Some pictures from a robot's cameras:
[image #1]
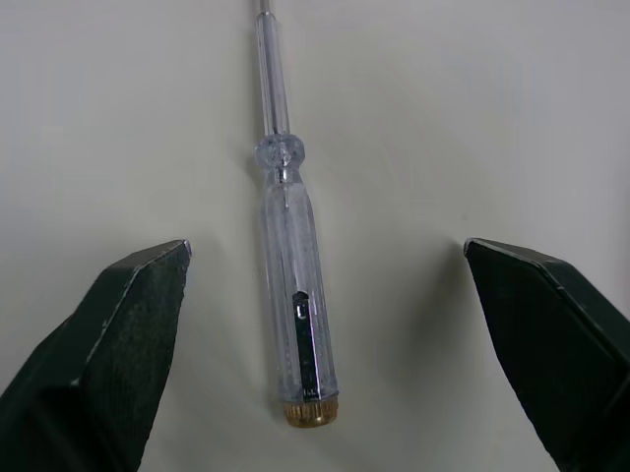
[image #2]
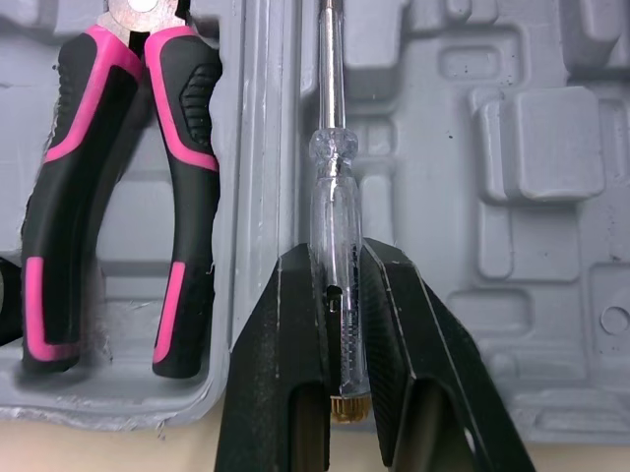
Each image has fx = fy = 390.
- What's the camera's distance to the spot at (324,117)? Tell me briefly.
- 10.2 cm, roughly.
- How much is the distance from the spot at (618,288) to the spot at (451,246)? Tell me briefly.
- About 4.9 cm, straight-line.
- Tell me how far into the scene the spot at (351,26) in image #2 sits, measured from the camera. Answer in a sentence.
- The camera is 10.2 cm from the spot at (351,26) in image #2.
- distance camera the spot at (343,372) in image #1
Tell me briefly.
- Maybe 9.6 cm.
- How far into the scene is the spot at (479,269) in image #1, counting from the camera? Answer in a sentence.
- I'd estimate 9.1 cm.
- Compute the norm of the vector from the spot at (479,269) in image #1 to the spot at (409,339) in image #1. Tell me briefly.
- Straight line: 2.5 cm.
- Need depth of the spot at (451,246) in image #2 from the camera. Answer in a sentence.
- The spot at (451,246) in image #2 sits about 10.9 cm away.
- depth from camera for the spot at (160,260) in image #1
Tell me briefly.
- Roughly 7.9 cm from the viewpoint.
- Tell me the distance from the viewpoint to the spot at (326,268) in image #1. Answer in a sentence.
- I'd say 10.2 cm.
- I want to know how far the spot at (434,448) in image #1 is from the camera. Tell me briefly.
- Depth: 9.0 cm.
